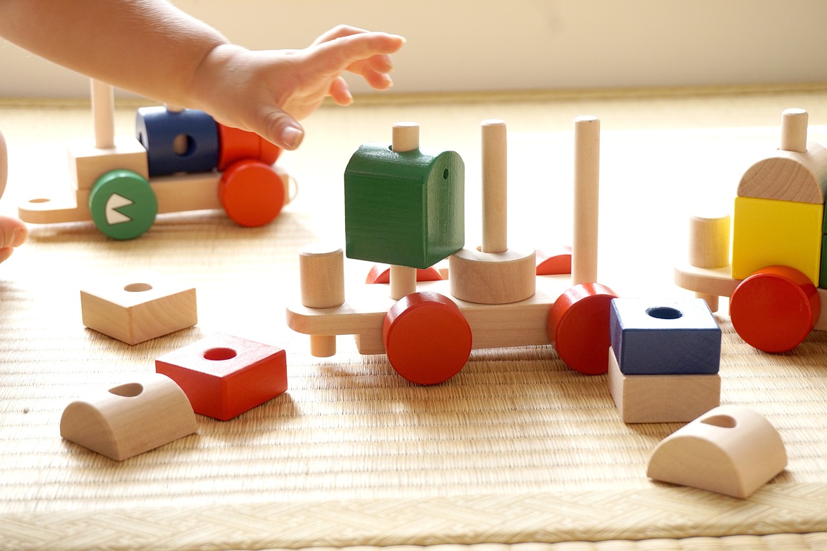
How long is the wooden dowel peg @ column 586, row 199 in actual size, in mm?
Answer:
81 millimetres, roughly.
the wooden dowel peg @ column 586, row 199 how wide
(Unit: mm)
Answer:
Maybe 11 millimetres.
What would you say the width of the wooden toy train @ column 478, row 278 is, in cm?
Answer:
Best guess: 14.2 centimetres.
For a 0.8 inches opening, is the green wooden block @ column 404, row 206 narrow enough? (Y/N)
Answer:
N
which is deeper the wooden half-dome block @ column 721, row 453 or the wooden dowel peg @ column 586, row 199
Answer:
Farther: the wooden dowel peg
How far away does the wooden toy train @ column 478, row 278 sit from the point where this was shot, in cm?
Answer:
Somewhere near 71.8 centimetres.
